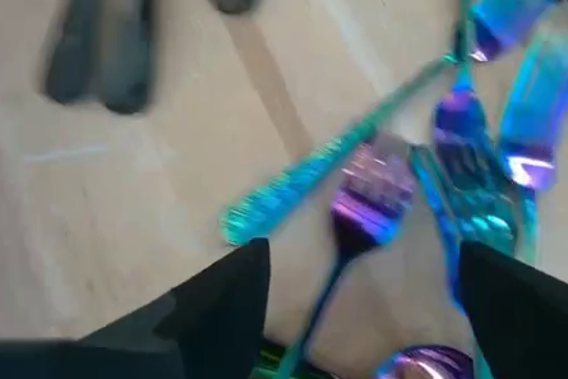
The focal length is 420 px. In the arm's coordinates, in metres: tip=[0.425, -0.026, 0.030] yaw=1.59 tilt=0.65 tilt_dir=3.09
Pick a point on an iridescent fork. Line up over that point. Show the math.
Iridescent fork: at (363, 202)
Where the gripper would land: (350, 272)
Error right in the picture ~ 0.004 m
Error up in the picture ~ 0.024 m
Picture right, in the arm's axes = (cos(yaw), sin(yaw)) = (cos(1.59), sin(1.59)) = (-0.019, 1.000)
Picture up, in the arm's axes = (-sin(yaw), cos(yaw)) = (-1.000, -0.019)
Move = error right * picture right + error up * picture up = 0.004 * (-0.019, 1.000) + 0.024 * (-1.000, -0.019) = (-0.024, 0.004) m
Goal = tip + move = (0.425, -0.026) + (-0.024, 0.004) = (0.401, -0.022) m
Distance to move = sqrt((-0.024)**2 + 0.004**2) = 0.024 m
Lined up before moving (within 0.02 m)? 0.024 >= 0.02, so no
